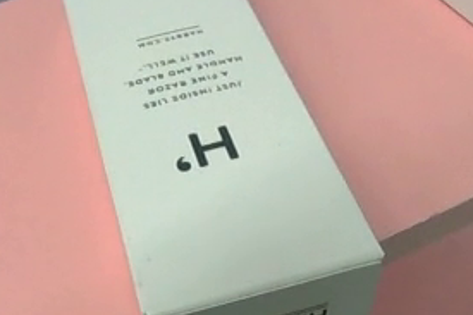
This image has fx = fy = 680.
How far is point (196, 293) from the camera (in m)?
0.160
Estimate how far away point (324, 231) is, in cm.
16.8
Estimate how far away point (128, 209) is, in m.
0.177
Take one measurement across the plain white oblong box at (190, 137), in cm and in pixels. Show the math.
Actual size ≈ 5.9 cm
Opposite edges: (104, 160), (306, 108)
Apparent size = sqrt((306 - 104)^2 + (160 - 108)^2) = 209 px
